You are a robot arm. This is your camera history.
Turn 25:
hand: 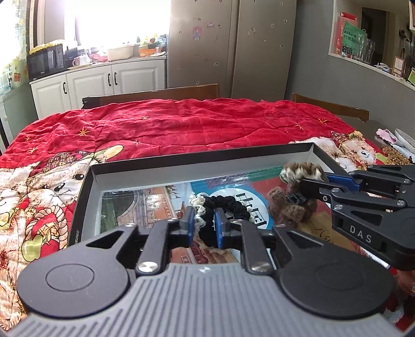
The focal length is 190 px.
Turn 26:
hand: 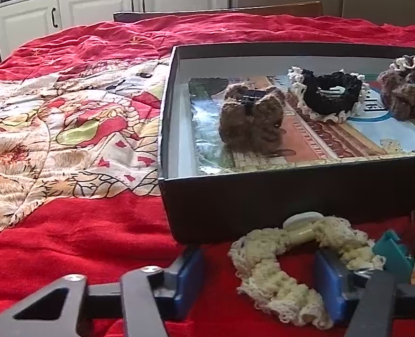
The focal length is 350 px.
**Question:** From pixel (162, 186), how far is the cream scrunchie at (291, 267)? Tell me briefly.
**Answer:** About 6.9cm apart.

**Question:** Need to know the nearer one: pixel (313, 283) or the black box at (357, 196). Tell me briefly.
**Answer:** Looks like pixel (313, 283).

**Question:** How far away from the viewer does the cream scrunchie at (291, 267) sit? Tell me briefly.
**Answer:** Looks like 15.6cm.

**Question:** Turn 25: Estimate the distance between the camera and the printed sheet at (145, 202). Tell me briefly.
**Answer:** Depth: 19.9cm.

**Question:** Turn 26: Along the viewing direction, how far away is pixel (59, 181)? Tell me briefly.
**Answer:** Roughly 22.6cm.

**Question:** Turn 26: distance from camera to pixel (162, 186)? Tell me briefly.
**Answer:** I'd estimate 15.3cm.

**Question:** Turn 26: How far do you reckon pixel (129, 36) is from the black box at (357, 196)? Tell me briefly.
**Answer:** That's roughly 44.4cm.

